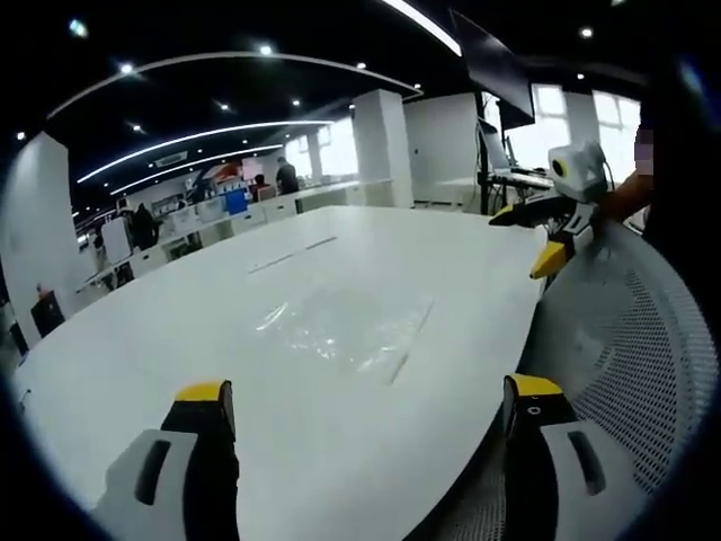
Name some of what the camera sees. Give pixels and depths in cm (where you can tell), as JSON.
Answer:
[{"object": "white table", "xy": [203, 304], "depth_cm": 43.1}, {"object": "clear plastic zip bag", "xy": [344, 327]}]

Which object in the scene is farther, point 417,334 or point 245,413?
point 417,334

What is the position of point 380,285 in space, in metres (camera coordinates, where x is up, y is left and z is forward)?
(-0.025, -0.022, 0.426)

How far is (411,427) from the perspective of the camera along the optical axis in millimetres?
175

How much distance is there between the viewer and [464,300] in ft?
1.14

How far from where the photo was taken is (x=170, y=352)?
0.28 m

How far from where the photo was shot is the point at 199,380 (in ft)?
0.77

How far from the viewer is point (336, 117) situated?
483.3 centimetres

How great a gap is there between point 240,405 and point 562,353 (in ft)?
1.17

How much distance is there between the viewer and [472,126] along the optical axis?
372.1 centimetres

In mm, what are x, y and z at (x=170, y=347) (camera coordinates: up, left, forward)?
(-132, 342, 294)

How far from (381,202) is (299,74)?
284.1 cm

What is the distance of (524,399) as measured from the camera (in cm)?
7.2

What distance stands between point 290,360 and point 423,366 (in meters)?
0.16

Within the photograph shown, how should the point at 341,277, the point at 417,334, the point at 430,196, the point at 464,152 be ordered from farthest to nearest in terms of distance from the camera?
the point at 430,196
the point at 464,152
the point at 341,277
the point at 417,334

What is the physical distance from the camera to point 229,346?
301 millimetres

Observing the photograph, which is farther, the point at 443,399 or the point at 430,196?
the point at 430,196

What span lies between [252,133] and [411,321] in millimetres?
6393
